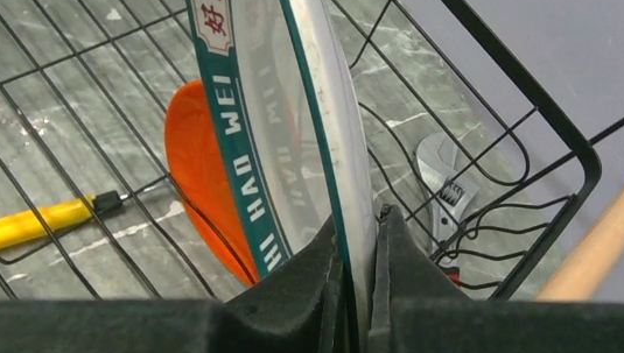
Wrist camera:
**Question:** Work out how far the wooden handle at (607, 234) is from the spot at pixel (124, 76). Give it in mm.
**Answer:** ~363 millimetres

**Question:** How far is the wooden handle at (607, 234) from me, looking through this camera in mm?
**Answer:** ~225 millimetres

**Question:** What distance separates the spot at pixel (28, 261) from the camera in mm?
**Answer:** ~359 millimetres

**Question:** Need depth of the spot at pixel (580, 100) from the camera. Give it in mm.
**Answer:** ~377 millimetres

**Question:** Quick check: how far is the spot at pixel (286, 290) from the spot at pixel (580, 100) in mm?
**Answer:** ~373 millimetres

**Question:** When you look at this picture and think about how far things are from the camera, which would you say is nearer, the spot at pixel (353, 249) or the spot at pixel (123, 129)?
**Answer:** The spot at pixel (353, 249)

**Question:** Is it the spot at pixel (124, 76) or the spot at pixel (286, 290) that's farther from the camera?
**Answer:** The spot at pixel (124, 76)

